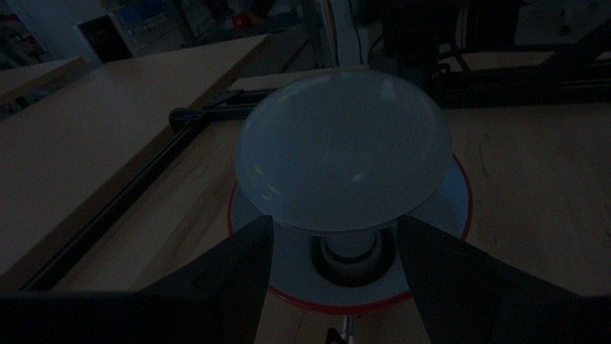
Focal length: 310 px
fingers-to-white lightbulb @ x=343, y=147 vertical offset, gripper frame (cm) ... up by 2.4
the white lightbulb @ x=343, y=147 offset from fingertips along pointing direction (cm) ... 2.2
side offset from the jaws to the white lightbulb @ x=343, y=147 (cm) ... right by 0.4
